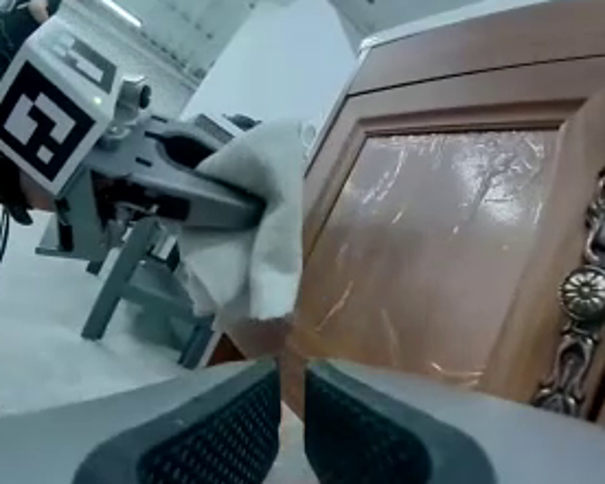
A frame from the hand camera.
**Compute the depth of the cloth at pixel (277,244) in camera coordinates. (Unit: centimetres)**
21.9 cm

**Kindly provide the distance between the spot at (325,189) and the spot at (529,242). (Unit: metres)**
0.196 m

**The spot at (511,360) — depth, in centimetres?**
14.1 cm

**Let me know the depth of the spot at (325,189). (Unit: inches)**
12.6 in

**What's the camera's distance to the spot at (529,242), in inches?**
6.3 in

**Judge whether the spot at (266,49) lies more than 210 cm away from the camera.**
yep

